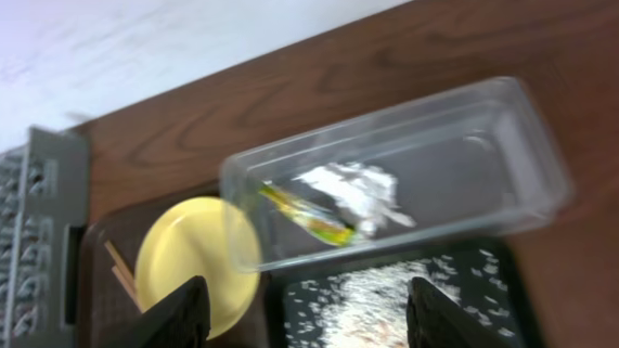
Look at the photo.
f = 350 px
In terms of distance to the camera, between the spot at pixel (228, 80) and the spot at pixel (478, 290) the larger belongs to the spot at pixel (228, 80).
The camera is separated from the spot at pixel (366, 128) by three hundred eighty-six millimetres.
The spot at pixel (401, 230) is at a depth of four hundred fourteen millimetres.
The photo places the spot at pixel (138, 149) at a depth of five hundred seventy-five millimetres.
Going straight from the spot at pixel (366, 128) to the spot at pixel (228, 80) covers two hundred eighty-one millimetres.
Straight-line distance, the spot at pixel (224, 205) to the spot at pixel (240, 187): thirty-eight millimetres.
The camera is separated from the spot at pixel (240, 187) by four hundred fourteen millimetres.
